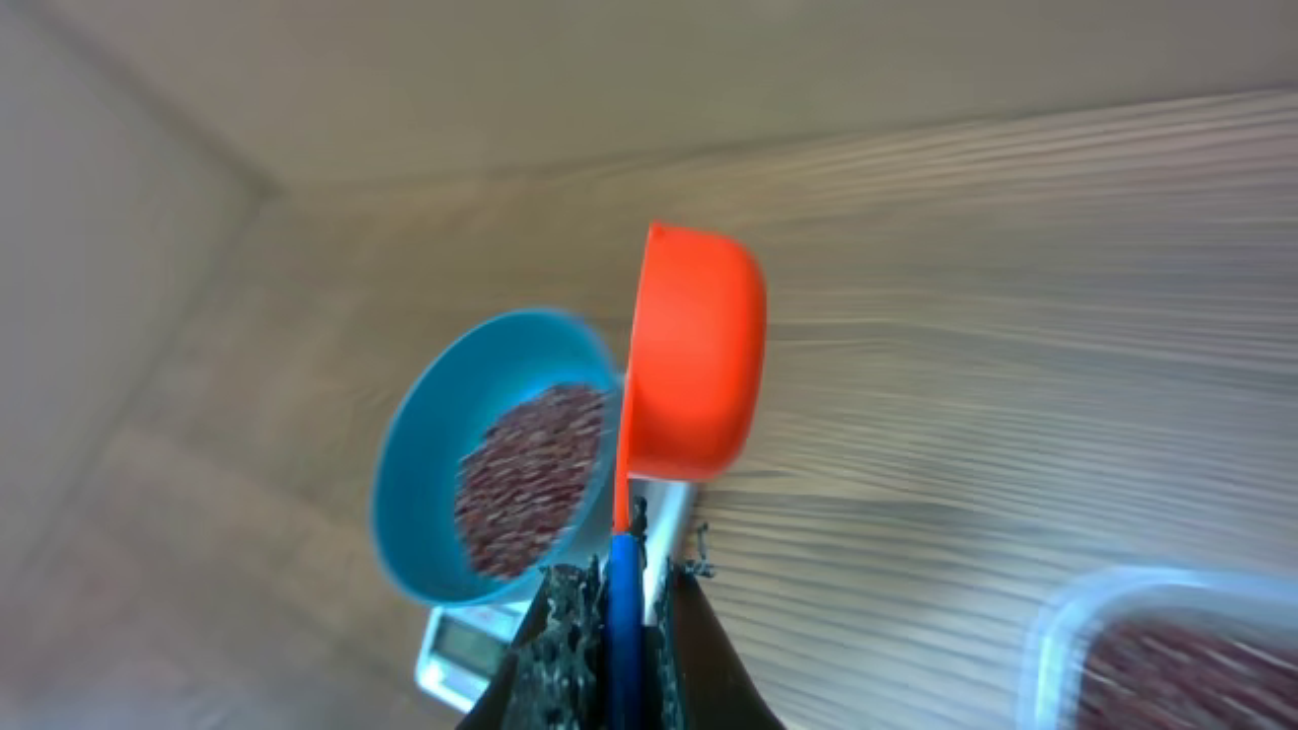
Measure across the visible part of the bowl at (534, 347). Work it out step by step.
Actual size ≈ 16.6 cm
Edge pixels: (484, 602), (507, 313)
Apparent size = √((507 - 484)² + (602 - 313)²) = 290 px
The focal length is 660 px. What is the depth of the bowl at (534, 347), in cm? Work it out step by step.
Depth = focal length × actual size / apparent size = 660 × 16.6 / 290 = 37.8 cm
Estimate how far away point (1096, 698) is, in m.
0.236
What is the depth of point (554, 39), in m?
0.494
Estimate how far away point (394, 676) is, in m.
0.444
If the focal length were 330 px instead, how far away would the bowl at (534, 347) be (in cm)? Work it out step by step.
Depth = focal length × actual size / apparent size = 330 × 16.6 / 290 = 18.9 cm
